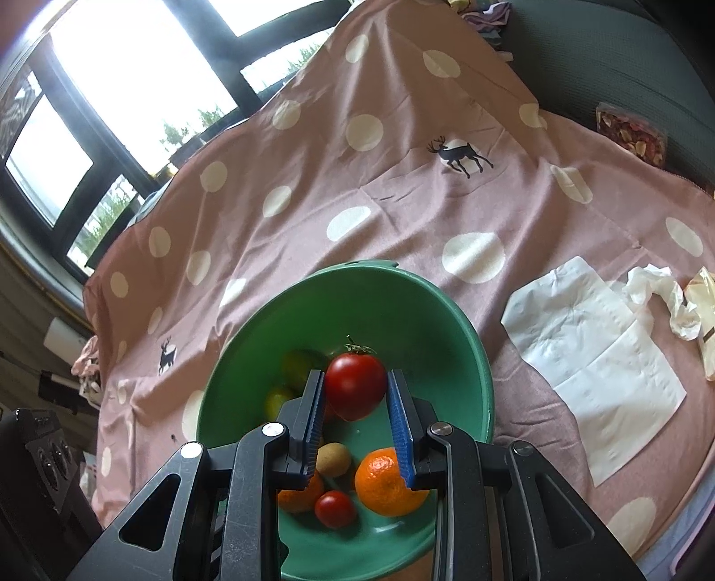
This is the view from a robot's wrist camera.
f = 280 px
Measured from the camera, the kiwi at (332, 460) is 17.3 centimeters away.
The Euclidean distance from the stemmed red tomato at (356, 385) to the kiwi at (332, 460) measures 10.2 centimeters.
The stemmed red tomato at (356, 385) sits 10.8 centimeters from the camera.
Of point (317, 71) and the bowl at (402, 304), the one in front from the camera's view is the bowl at (402, 304).
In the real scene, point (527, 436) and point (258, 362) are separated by 21.7 centimeters, point to point.
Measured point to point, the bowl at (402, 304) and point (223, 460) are 14.5 centimeters apart.
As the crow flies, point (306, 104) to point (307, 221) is 25.6 centimeters.
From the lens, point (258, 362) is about 22.4 centimeters away.
